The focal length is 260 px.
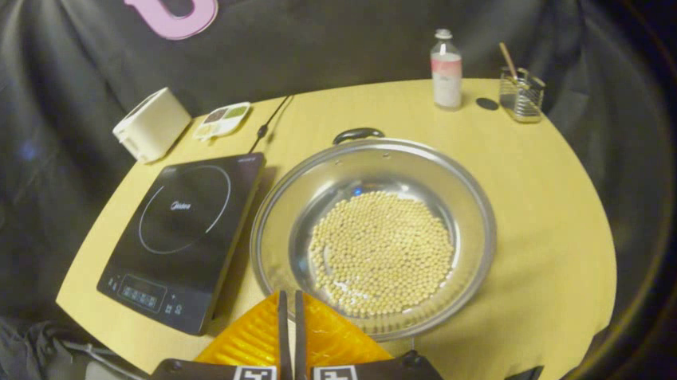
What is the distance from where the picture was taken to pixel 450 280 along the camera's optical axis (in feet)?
0.817

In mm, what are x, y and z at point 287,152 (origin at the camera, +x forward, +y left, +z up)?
(502, 101, 86)

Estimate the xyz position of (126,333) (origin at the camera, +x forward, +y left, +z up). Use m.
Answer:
(0.243, 0.326, -0.273)

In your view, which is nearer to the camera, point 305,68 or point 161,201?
point 161,201

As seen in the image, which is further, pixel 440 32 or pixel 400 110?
pixel 400 110

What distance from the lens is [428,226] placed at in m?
0.307

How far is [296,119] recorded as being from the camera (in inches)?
22.88

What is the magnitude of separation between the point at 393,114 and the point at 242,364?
54.7cm

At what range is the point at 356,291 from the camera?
0.276 m

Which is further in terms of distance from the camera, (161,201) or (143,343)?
(161,201)

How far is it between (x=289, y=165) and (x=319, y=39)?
370mm

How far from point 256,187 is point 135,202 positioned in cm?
36.1

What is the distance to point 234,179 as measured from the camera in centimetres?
37.7

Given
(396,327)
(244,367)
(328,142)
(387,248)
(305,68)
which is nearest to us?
(244,367)

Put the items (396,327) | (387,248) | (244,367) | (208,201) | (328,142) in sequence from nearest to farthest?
(244,367) → (396,327) → (387,248) → (208,201) → (328,142)

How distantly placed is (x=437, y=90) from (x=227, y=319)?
1.954ft

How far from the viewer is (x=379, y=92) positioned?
599mm

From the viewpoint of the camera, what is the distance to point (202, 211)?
1.117 ft

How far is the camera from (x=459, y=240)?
0.271 meters

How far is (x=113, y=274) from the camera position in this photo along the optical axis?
0.869 feet

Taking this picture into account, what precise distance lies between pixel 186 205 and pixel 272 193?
6.30 inches

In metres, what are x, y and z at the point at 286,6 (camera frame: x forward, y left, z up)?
(0.439, 0.090, 0.480)

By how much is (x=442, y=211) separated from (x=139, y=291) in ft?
1.392
